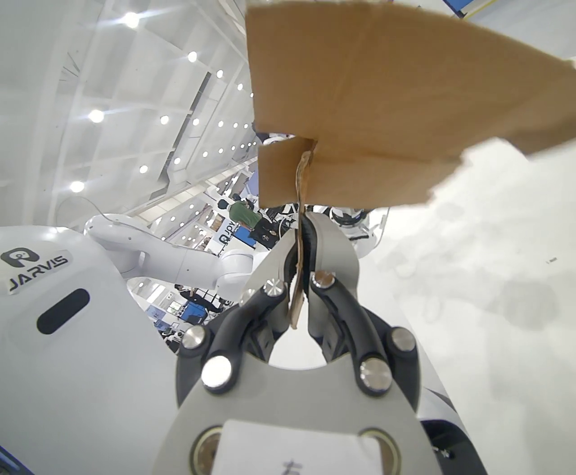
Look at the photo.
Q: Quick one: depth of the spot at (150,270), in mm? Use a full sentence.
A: From the lens, the spot at (150,270) is about 457 millimetres away.
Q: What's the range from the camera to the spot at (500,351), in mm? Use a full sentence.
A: The distance from the camera to the spot at (500,351) is 252 millimetres.
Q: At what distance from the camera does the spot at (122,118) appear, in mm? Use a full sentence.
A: In camera coordinates, the spot at (122,118) has a depth of 4057 millimetres.
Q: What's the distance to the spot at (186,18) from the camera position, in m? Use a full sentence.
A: The spot at (186,18) sits 3.864 metres from the camera.
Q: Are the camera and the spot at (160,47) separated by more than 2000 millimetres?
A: Yes.
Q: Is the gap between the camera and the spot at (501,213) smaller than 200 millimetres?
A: No.
